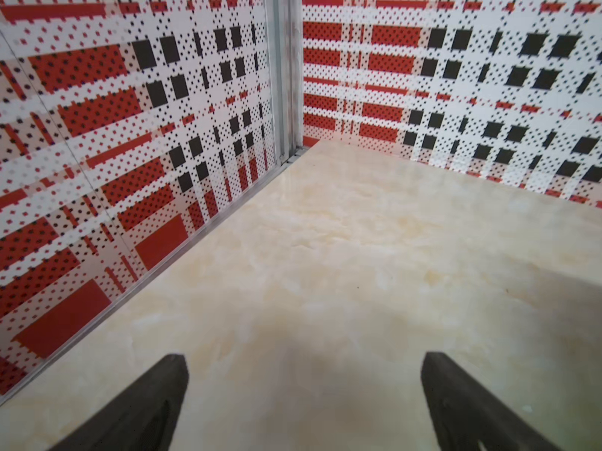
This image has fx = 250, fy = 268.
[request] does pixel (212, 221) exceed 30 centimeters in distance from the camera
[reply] Yes.
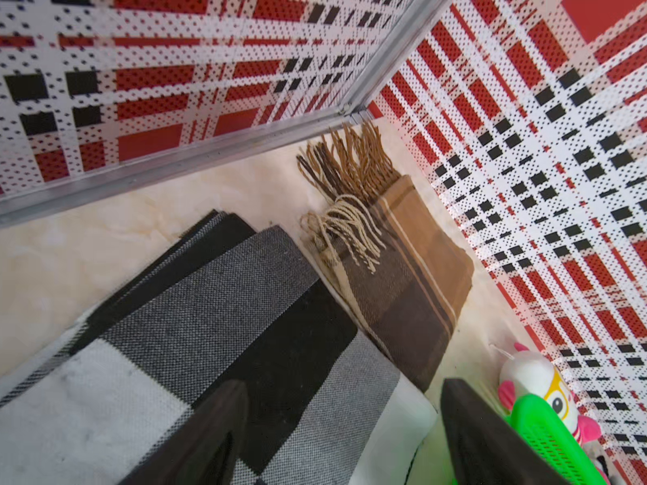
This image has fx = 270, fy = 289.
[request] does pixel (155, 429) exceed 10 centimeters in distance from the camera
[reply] Yes.
